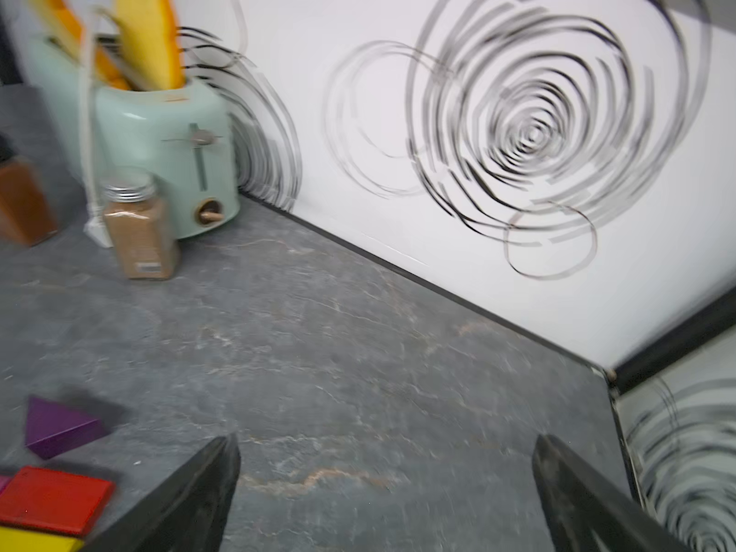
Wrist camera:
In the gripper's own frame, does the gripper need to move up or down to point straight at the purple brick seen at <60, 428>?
down

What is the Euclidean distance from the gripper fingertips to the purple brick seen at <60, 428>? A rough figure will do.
29 centimeters

